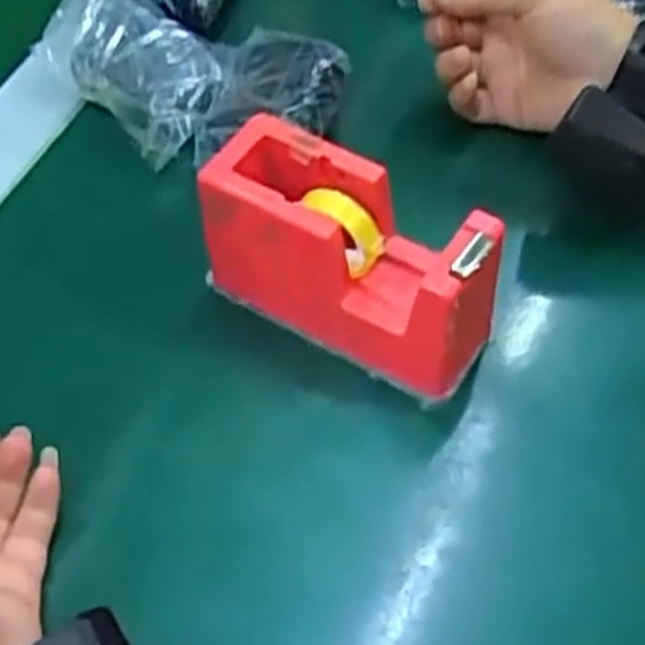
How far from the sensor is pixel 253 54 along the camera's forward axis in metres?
0.518

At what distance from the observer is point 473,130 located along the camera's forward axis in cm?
52.3

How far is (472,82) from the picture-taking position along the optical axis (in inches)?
19.39

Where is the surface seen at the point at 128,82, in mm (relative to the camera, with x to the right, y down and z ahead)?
(-101, -125, 523)

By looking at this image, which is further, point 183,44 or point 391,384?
point 183,44

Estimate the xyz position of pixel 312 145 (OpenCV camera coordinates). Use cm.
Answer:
(-0.4, -7.5, 42.1)

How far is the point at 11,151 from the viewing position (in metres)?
0.556

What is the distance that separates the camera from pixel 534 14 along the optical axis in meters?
0.469

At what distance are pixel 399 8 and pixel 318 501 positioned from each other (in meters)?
0.301

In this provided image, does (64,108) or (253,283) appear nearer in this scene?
(253,283)

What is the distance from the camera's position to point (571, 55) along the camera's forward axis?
0.468 metres

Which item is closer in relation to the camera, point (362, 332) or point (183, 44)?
point (362, 332)

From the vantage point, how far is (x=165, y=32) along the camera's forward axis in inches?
20.97

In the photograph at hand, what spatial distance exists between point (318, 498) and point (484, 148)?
8.12 inches

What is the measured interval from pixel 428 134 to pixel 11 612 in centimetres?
31.5

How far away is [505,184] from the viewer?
1.664ft

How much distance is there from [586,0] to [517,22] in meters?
0.032

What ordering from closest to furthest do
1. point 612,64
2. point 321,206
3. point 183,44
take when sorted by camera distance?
1. point 321,206
2. point 612,64
3. point 183,44

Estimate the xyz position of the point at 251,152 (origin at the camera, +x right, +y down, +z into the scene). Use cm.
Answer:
(-3.0, -7.2, 42.1)

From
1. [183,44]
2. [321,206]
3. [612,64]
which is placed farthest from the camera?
[183,44]

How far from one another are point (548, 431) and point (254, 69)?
0.776 feet

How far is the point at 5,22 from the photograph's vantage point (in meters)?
0.799

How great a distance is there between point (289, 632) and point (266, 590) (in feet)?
0.072
